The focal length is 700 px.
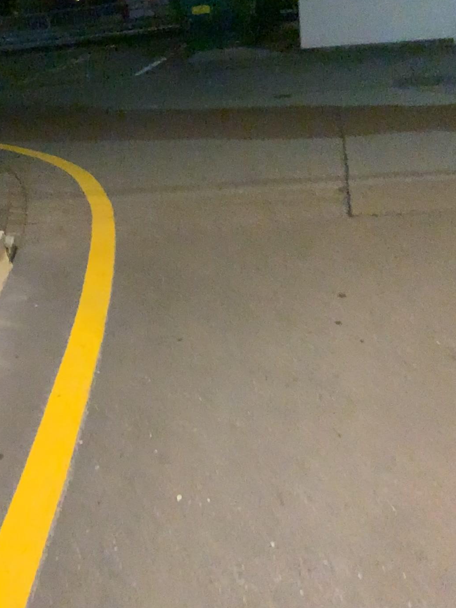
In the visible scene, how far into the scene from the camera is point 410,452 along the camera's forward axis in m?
2.24

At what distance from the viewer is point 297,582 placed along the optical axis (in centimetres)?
183

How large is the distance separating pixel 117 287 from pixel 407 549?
2131 mm

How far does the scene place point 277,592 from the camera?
180 centimetres

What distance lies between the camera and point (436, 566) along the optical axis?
1.84 m

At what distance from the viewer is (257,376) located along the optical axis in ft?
8.91

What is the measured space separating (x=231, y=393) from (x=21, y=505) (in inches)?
32.9

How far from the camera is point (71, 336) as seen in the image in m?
3.15

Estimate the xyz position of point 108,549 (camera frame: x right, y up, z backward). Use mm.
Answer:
(-329, -670, -1978)

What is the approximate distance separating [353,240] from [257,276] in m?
0.67

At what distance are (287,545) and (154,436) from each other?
667 mm

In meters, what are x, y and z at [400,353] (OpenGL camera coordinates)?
(0.66, -0.19, -2.77)

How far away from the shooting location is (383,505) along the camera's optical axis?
204cm

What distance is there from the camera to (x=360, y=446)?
90.0 inches

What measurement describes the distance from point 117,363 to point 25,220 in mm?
2289

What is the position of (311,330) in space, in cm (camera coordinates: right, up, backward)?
(35, -11, -300)

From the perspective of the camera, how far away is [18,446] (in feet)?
8.00
